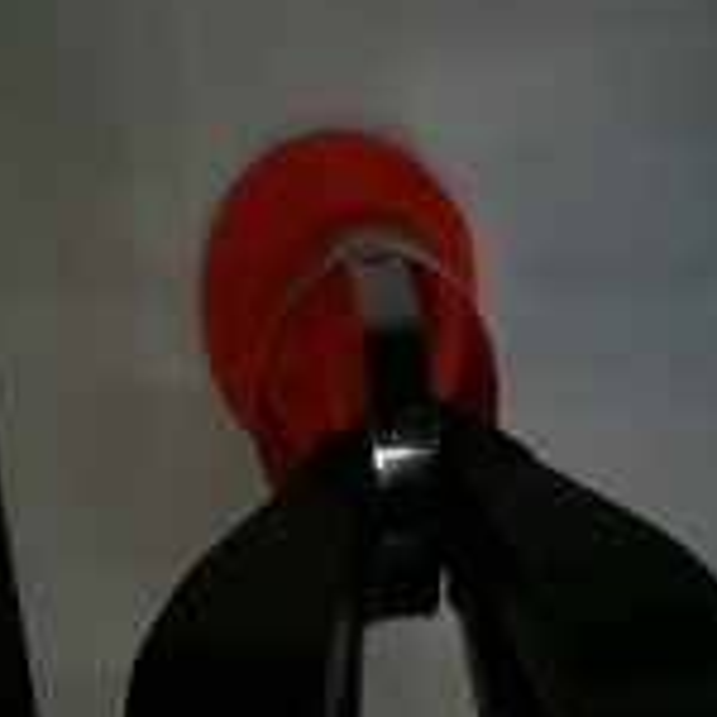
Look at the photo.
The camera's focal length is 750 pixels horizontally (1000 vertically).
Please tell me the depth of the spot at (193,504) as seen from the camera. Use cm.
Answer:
~25.6 cm
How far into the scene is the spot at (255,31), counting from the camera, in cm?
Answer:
~22.2 cm
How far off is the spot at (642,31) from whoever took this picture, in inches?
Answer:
~8.8 in
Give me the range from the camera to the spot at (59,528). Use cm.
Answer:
~25.7 cm
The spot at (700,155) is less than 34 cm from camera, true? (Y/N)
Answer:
Y
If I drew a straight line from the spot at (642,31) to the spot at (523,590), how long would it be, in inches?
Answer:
~7.1 in
